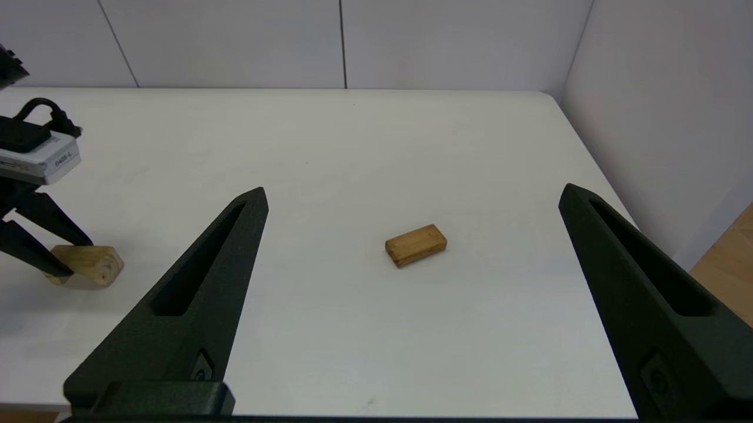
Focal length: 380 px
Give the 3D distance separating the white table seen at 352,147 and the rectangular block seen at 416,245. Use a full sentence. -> A string stretched from the white table to the rectangular block seen at 416,245 would measure 24 centimeters.
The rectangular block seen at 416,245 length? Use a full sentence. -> The longest side of the rectangular block seen at 416,245 is approximately 6 centimeters.
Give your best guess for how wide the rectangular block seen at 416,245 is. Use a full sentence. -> The width across the rectangular block seen at 416,245 works out to 3 centimeters.
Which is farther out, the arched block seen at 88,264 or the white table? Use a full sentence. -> Of the arched block seen at 88,264 and the white table, the one sitting further away is the white table.
